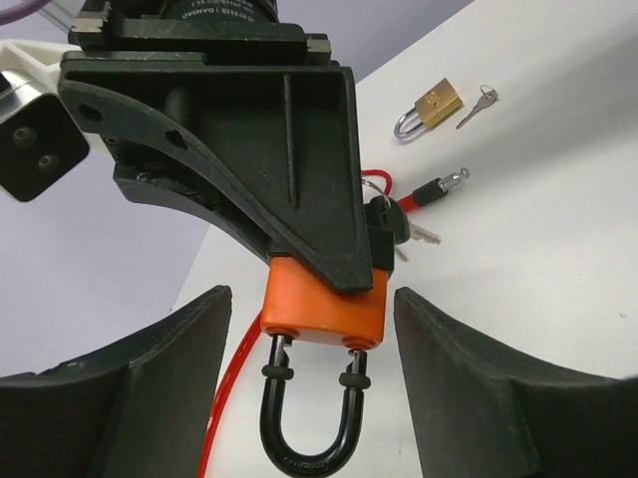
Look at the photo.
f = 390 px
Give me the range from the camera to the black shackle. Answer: 11.4 cm
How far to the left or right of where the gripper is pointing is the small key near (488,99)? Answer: right 15.4 cm
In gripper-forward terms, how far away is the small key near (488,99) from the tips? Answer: 23.7 cm
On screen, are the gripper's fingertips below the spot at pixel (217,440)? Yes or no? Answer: no
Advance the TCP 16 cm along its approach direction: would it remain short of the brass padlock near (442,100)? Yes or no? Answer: yes
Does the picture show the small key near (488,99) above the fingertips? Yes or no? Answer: yes
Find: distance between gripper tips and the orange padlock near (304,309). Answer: 2.4 cm
